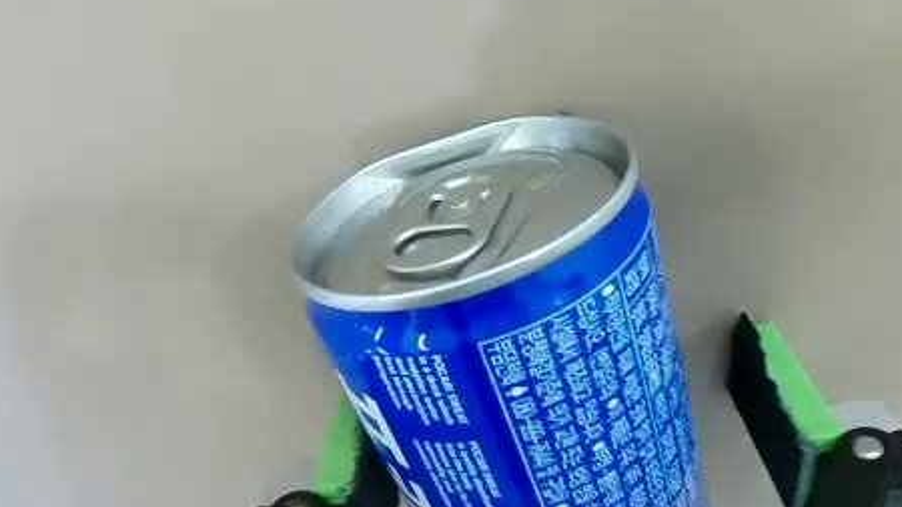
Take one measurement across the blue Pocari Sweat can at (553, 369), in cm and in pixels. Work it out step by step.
Actual span: about 4.5 cm
Endpoints: (358, 409), (676, 344)
Span in the image = sqrt((676 - 358)^2 + (409 - 344)^2) = 325 px
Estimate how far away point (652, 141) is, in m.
0.123
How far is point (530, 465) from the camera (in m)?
0.090
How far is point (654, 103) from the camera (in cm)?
12.1
